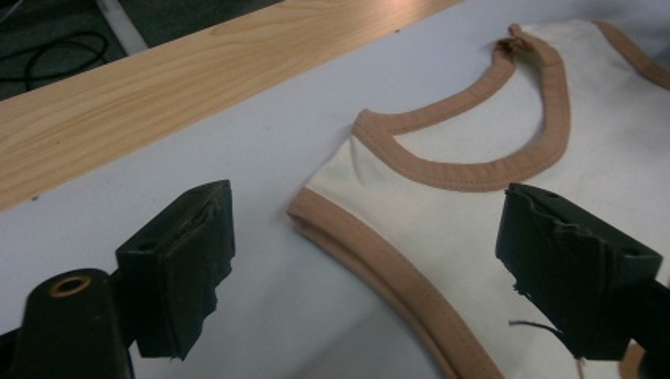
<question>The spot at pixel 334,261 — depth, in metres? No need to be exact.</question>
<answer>Maybe 0.13 metres.</answer>
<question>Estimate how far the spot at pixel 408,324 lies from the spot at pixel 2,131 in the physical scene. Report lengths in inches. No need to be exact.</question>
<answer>Straight line: 9 inches.</answer>
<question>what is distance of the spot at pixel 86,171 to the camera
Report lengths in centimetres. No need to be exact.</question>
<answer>Looks like 17 centimetres.</answer>
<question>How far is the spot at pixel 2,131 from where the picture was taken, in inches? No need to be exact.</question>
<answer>The spot at pixel 2,131 sits about 7 inches away.</answer>
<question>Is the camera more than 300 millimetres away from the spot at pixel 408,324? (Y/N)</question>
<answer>N.</answer>
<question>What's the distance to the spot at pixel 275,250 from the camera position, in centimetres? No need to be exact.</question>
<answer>It's roughly 13 centimetres from the lens.</answer>
